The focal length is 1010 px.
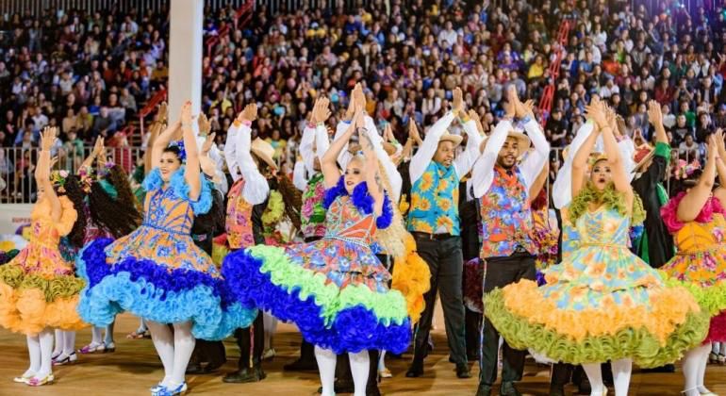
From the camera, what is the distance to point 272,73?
17578 mm

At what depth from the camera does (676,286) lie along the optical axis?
5824 mm

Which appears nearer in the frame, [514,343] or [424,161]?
[514,343]

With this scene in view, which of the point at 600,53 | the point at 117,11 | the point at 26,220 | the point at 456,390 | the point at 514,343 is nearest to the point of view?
the point at 514,343

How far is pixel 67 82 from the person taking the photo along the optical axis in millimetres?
18000

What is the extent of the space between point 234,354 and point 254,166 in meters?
2.02

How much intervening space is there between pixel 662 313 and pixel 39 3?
18.1 m

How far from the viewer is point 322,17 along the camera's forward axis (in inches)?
741

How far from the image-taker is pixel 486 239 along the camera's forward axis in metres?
6.72

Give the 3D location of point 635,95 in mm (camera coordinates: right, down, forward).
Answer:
(4269, -1600, 15828)

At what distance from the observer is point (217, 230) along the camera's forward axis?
26.8 ft

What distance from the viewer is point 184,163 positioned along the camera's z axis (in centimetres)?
677

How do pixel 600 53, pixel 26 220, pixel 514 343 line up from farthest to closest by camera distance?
pixel 600 53
pixel 26 220
pixel 514 343

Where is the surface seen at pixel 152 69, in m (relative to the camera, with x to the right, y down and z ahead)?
(-3.84, -2.34, 18.44)

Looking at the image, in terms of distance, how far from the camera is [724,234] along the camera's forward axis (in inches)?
258

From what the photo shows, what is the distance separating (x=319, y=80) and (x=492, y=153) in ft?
35.4

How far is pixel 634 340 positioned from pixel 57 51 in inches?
627

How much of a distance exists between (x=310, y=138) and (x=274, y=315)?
5.85 feet

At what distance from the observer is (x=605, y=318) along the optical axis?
545 centimetres

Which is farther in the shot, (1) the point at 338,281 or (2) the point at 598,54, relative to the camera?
(2) the point at 598,54

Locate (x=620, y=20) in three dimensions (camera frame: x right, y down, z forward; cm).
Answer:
(441, -304, 1731)

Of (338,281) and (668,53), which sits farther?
(668,53)

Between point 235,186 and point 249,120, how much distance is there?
0.54 m
